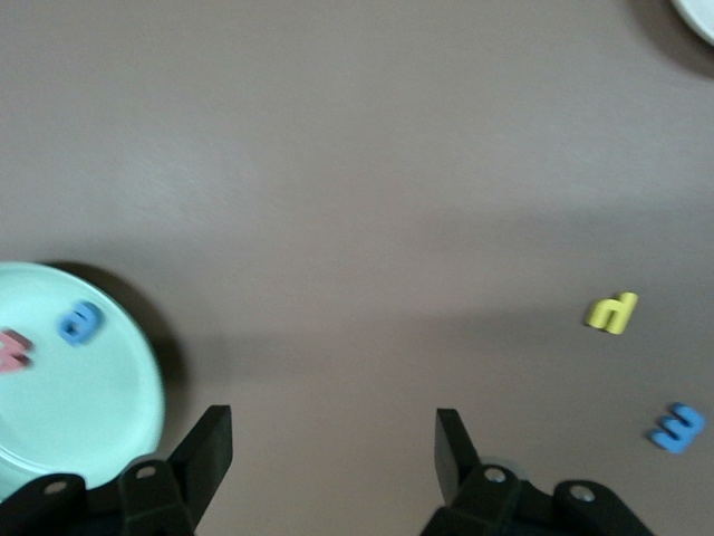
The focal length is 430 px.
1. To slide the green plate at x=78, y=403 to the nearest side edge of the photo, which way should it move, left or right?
left
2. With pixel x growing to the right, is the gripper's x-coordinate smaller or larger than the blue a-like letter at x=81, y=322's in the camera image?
larger
